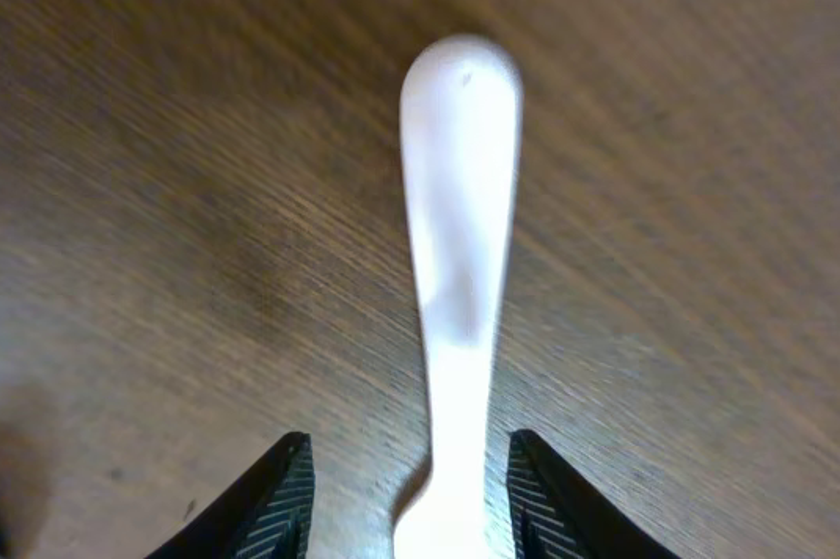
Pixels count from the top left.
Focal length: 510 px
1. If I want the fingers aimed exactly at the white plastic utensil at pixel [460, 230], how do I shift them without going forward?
1.0 cm to the right, 3.5 cm up
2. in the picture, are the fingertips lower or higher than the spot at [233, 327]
lower
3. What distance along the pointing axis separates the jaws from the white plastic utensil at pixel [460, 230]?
2.8 cm
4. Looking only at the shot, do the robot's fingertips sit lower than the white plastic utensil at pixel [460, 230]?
yes
